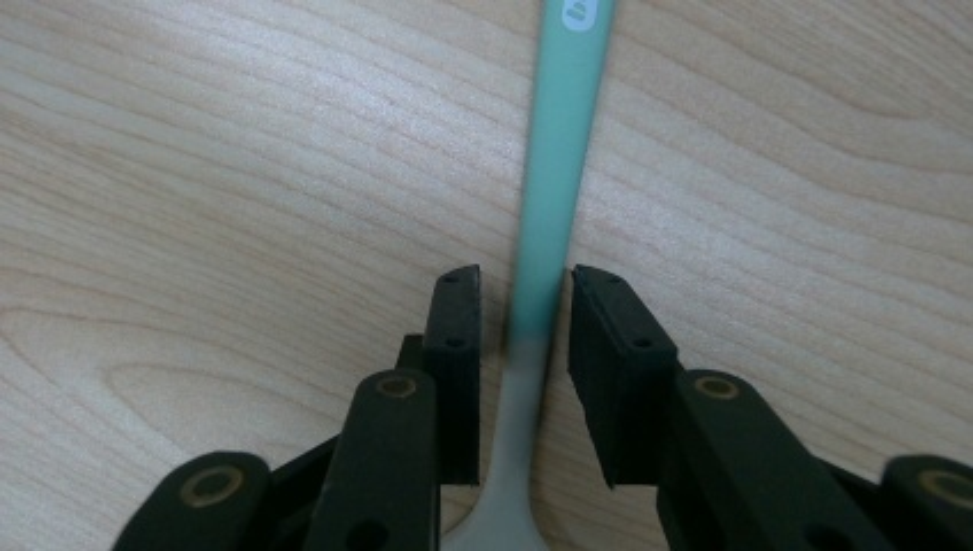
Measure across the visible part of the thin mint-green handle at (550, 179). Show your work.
Physical size ~ 6.5 cm
Endpoints: (524, 336), (575, 30)
Size in the image = sqrt((575 - 524)**2 + (336 - 30)**2) = 310 px
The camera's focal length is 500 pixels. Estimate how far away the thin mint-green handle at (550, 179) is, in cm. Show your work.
Distance = focal length * physical size / size in the image = 500 * 6.5 / 310 = 10.5 cm
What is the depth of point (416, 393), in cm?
6.7
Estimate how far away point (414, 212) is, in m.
0.11
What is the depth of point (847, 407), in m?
0.12
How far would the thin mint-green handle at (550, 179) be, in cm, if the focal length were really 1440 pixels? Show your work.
Distance = focal length * physical size / size in the image = 1440 * 6.5 / 310 = 30.2 cm
